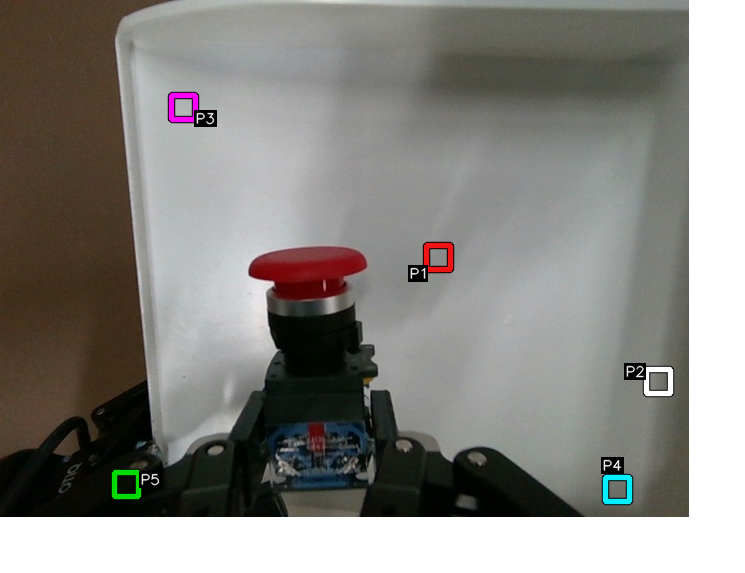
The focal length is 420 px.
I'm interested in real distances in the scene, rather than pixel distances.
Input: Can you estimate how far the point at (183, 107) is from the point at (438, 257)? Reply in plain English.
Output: I get 12.8cm.
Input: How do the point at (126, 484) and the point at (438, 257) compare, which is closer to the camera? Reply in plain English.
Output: The point at (126, 484).
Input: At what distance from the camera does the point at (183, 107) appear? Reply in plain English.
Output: That's 15.8cm.
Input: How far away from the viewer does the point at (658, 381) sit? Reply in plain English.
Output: Estimated at 22.7cm.
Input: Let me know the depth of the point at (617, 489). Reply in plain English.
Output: Depth: 24.7cm.
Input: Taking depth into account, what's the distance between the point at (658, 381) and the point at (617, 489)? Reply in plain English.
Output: I get 7.4cm.
